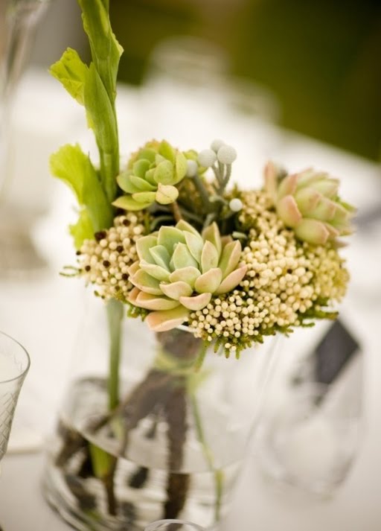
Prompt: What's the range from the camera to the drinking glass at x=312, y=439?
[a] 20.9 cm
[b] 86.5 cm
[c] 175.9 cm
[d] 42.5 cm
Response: [b] 86.5 cm

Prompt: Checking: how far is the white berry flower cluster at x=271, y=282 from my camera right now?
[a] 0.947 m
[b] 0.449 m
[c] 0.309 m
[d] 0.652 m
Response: [d] 0.652 m

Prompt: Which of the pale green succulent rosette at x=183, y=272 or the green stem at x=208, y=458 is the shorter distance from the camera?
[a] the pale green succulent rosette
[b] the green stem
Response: [a] the pale green succulent rosette

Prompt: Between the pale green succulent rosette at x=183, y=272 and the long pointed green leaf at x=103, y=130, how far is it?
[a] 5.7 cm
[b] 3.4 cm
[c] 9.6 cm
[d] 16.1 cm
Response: [c] 9.6 cm

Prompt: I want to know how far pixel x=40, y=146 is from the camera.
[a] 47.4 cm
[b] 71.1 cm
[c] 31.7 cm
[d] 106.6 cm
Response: [d] 106.6 cm

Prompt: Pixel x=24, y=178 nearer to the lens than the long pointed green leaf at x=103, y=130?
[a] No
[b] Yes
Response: [a] No

